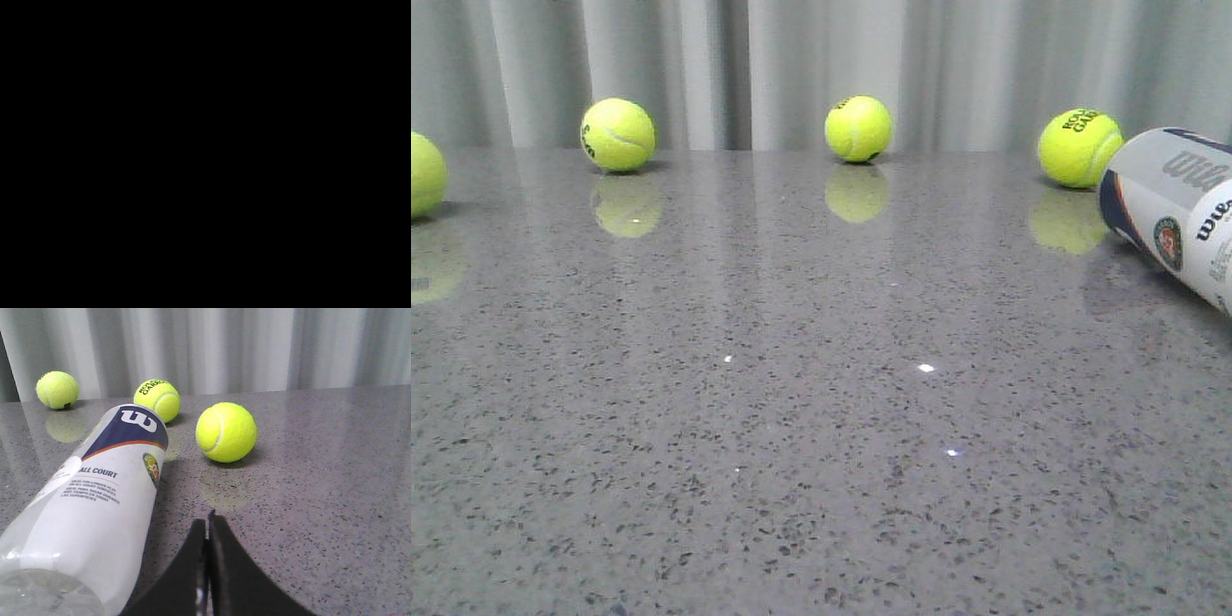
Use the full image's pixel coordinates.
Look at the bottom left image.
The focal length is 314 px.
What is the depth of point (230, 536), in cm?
9.7
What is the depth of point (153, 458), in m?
0.248
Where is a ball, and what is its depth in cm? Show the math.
Position in the image: (226, 433)
Endpoints: (210, 406), (243, 457)
Apparent size = sqrt((243 - 210)**2 + (457 - 406)**2) = 61 px
Physical size ~ 6.4 cm
Distance from the camera = focal length * physical size / apparent size = 314 * 6.4 / 61 = 32.9 cm
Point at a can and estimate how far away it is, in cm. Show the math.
Position in the image: (97, 508)
Endpoints: (31, 501), (148, 527)
Apparent size = sqrt((148 - 31)**2 + (527 - 501)**2) = 120 px
Physical size ~ 6.7 cm
Distance from the camera = focal length * physical size / apparent size = 314 * 6.7 / 120 = 17.5 cm
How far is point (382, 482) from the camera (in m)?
0.293
